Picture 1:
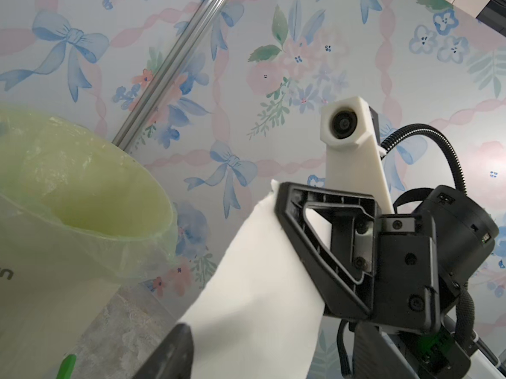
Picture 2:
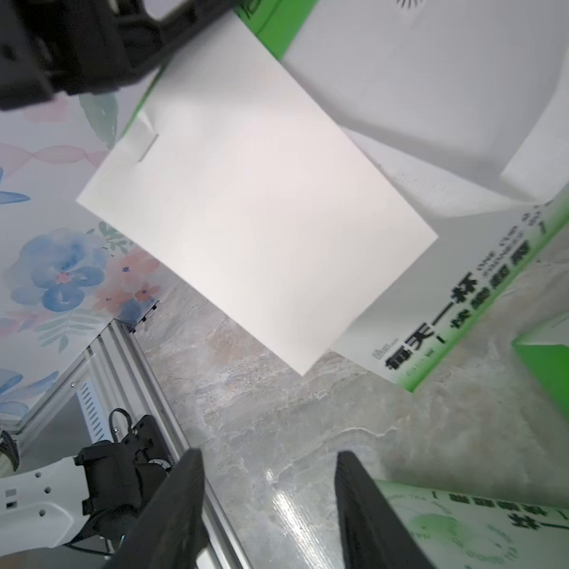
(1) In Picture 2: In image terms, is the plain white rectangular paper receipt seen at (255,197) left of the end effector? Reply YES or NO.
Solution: YES
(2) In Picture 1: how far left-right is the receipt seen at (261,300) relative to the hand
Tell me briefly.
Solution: 0.005 m left.
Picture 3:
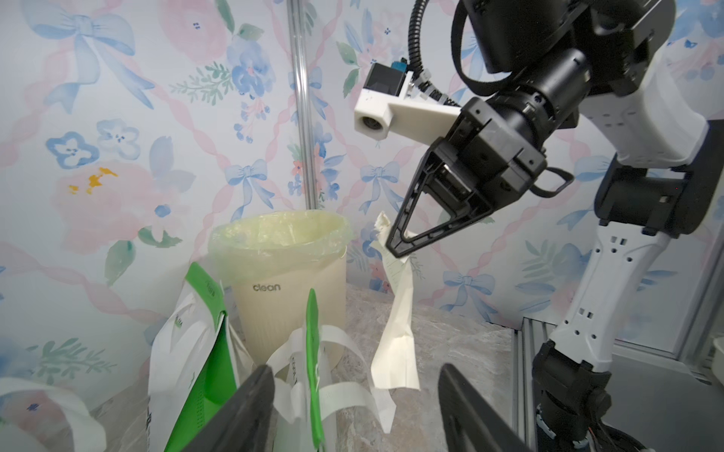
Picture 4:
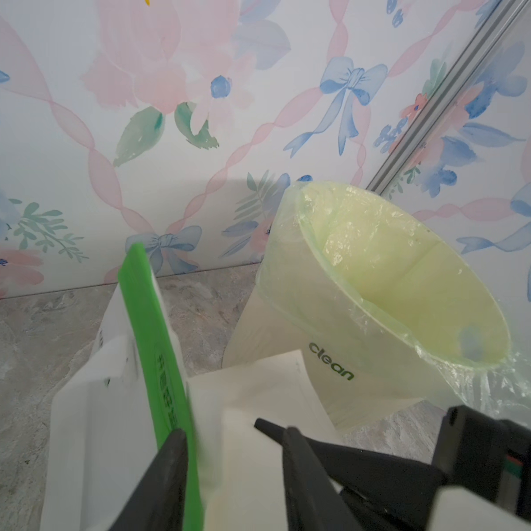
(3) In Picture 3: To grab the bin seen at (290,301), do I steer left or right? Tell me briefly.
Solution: Left for the bin seen at (290,301).
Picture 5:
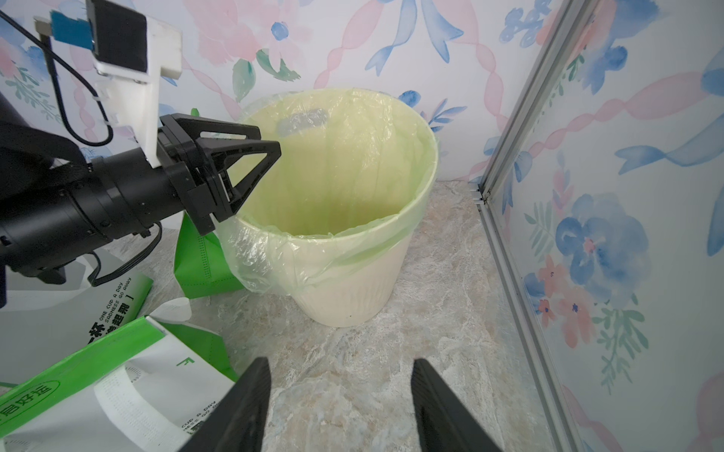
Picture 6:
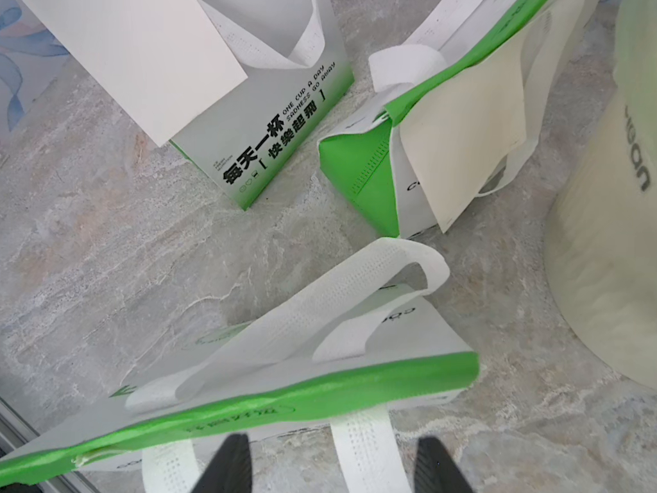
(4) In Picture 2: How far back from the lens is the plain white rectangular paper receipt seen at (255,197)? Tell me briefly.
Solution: Roughly 0.143 m.
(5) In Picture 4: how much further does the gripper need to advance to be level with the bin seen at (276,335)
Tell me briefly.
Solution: 0.209 m from the fingertips.
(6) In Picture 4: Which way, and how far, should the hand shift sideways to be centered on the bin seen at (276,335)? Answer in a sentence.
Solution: It comes to 0.046 m right.
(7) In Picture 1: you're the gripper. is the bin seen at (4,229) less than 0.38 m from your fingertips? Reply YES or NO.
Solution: YES
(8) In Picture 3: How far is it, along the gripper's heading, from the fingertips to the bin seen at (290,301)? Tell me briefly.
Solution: Roughly 0.287 m.
